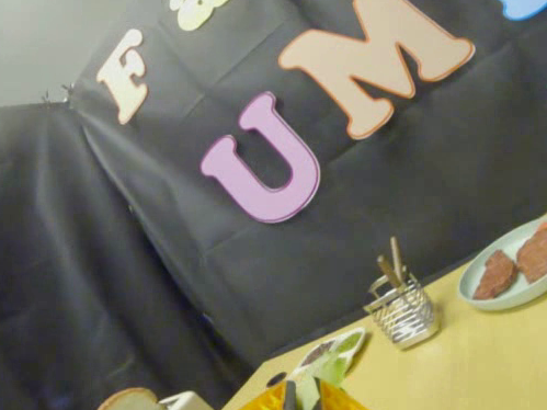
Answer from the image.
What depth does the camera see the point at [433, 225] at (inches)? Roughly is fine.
Around 31 inches.
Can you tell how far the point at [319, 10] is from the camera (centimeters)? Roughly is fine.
Around 81 centimeters.
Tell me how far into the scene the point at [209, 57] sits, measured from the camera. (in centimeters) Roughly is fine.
Around 101 centimeters.
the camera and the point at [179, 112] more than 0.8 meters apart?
Yes.
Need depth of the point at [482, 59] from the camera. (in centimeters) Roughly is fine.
Around 65 centimeters.
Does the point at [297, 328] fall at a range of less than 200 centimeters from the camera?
Yes.
